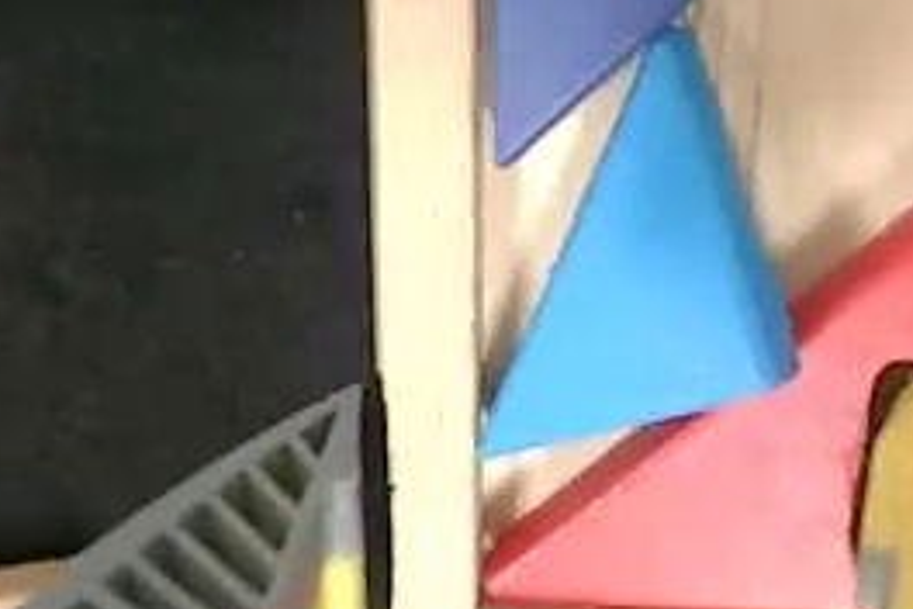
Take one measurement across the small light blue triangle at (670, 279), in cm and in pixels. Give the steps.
Physical span ≈ 2.4 cm
Edges: (567, 236), (790, 330)
Apparent span = √((790 − 567)² + (330 − 236)²) = 242 px
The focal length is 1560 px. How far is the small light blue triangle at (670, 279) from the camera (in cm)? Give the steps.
Depth = focal length × physical span ÷ apparent span = 1560 × 2.4 ÷ 242 = 15.5 cm
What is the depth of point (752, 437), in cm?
15.9
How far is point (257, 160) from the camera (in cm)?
16.1
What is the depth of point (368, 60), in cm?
15.6
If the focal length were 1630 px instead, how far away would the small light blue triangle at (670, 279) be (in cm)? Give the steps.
Depth = focal length × physical span ÷ apparent span = 1630 × 2.4 ÷ 242 = 16.2 cm
